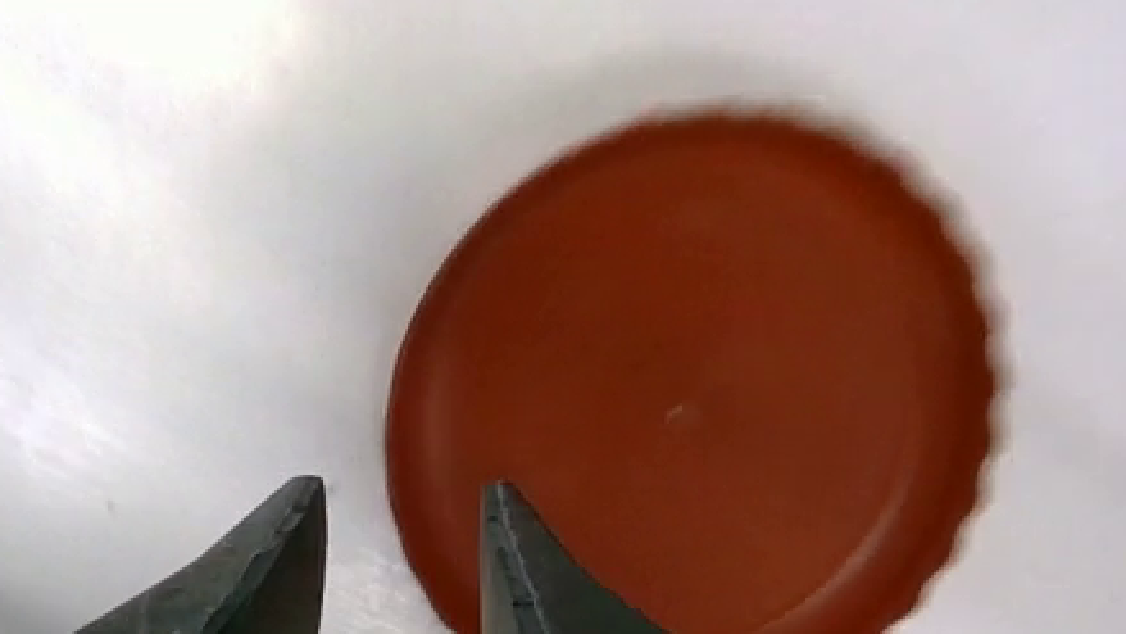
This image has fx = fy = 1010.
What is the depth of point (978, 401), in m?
0.285
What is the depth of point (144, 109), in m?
0.248
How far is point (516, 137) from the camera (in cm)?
26.3
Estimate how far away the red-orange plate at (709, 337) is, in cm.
28.8
